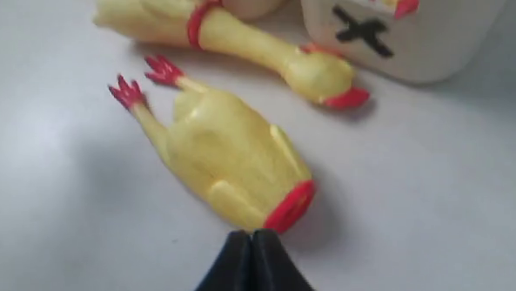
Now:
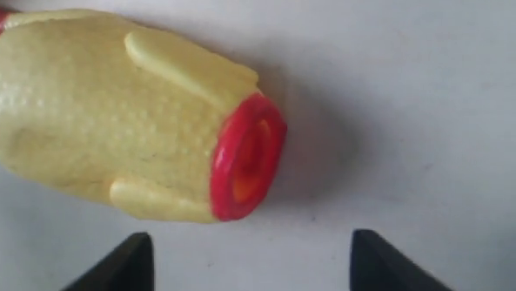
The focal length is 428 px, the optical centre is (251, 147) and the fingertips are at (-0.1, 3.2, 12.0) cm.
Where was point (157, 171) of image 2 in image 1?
[258, 185]
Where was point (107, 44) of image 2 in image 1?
[263, 123]
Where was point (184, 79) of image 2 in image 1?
[290, 156]
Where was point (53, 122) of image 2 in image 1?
[231, 139]
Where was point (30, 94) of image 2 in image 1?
[228, 123]
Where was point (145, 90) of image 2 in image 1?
[274, 150]
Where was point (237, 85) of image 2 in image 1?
[307, 173]
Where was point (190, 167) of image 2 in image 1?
[274, 192]
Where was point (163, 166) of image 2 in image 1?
[263, 185]
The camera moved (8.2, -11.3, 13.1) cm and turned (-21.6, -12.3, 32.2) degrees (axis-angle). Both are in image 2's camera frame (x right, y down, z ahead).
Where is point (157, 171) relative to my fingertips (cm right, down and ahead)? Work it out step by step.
Same point in image 1: (258, 185)
Lens distortion: small
Without the rotation = (258, 185) rotated by (21.6, 12.3, -32.2) degrees = (324, -11)
Parallax in y = -11 - 171 = -182 px
Pixels from centre = -11 - 147 = -158 px
Depth = (focal length * move down - pixels from centre * move ahead) / parallax = (428 * (-11.3) - (-158) * 13.1) / (-182) = (-4836.4 - (-2069.8)) / (-182) = -2766.6 / (-182) = 15.2 cm
Right of the camera = (x - centre x) * depth / focal length = (157 - 251) * 15.2 / 428 = -3.3 cm
Down from the camera = (y - centre y) * depth / focal length = (171 - 147) * 15.2 / 428 = 0.9 cm
From the fingertips = (right, down, depth) - fingertips = (-3.3, 0.9, 15.2) - (-0.1, 3.2, 12.0) = (-3.2, -2.3, 3.2) cm
Would closing now pinch that exact spot? no
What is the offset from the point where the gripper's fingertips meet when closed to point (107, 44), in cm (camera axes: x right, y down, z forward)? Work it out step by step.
Same point in image 1: (263, 123)
Lens distortion: small
Without the rotation = (263, 123) rotated by (21.6, 12.3, -32.2) degrees = (293, -76)
Parallax in x = 293 - 107 = 186 px
Pixels from centre = 293 - 251 = 42 px
Depth = (focal length * move right - pixels from centre * move ahead) / parallax = (428 * 8.2 - 42 * 13.1) / 186 = (3509.6 - 550.2) / 186 = 2959.4 / 186 = 15.9 cm
Right of the camera = (x - centre x) * depth / focal length = (107 - 251) * 15.9 / 428 = -5.3 cm
Down from the camera = (y - centre y) * depth / focal length = (44 - 147) * 15.9 / 428 = -3.8 cm
From the fingertips = (right, down, depth) - fingertips = (-5.3, -3.8, 15.9) - (-0.1, 3.2, 12.0) = (-5.2, -7.0, 3.9) cm
Would closing now pinch that exact spot? no
